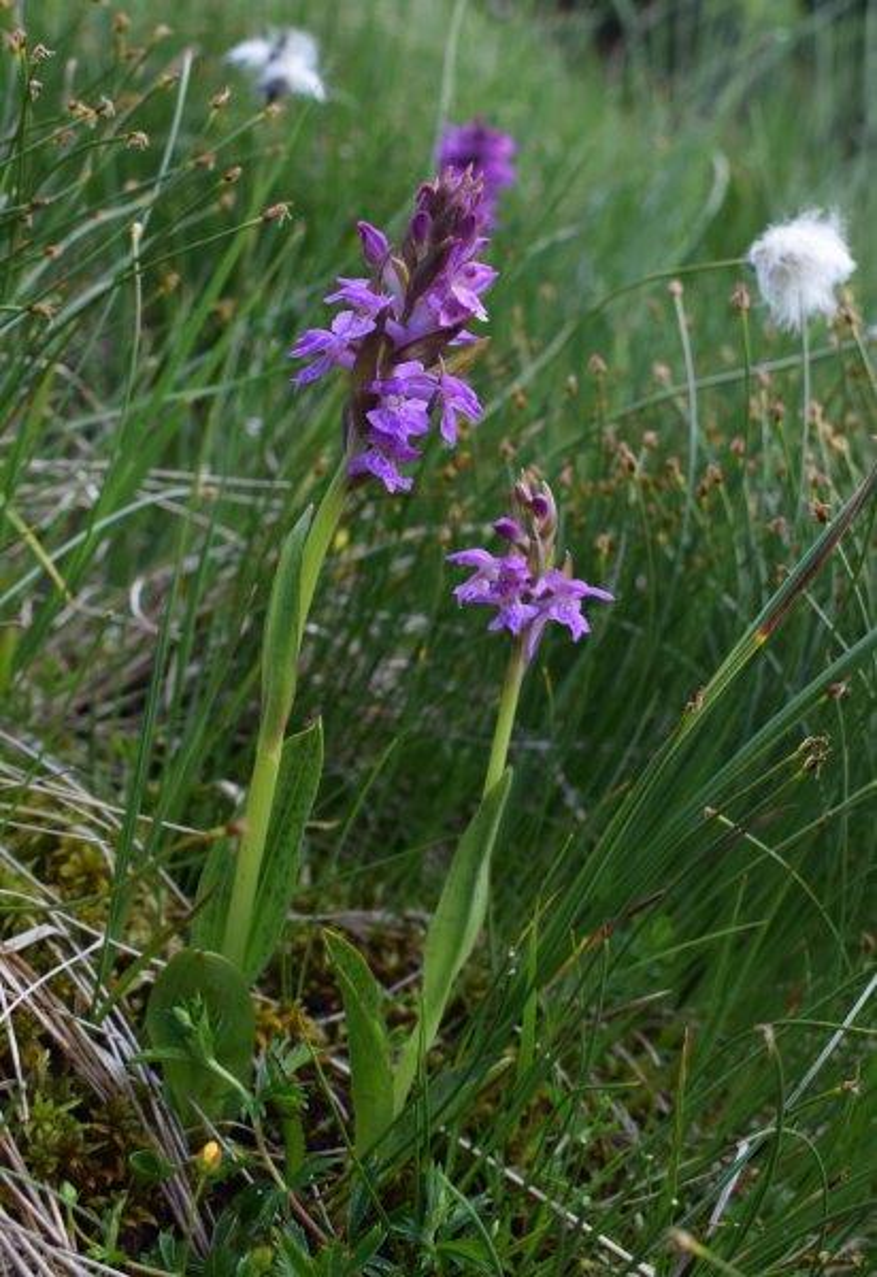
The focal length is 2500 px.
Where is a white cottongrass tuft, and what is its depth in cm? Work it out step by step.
Location: (801, 267)
Endpoints: (784, 326), (818, 209)
Size in the image = √((818 - 784)² + (326 - 209)²) = 122 px
Physical size ≈ 2.9 cm
Distance = focal length · physical size / size in the image = 2500 · 2.9 / 122 = 59.4 cm
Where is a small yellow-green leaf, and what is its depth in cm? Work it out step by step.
Location: (220, 1037)
Endpoints: (194, 950), (211, 1118)
Size in the image = √((211 - 194)² + (1118 - 950)²) = 169 px
Physical size ≈ 3.2 cm
Distance = focal length · physical size / size in the image = 2500 · 3.2 / 169 = 47.3 cm
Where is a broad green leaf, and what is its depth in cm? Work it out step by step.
Location: (452, 931)
Endpoints: (396, 1109), (507, 769)
Size in the image = √((507 - 396)² + (1109 - 769)²) = 358 px
Physical size ≈ 6.8 cm
Distance = focal length · physical size / size in the image = 2500 · 6.8 / 358 = 47.5 cm
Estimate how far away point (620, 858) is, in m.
0.49
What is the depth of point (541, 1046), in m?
0.49
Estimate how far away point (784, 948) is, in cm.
57.8
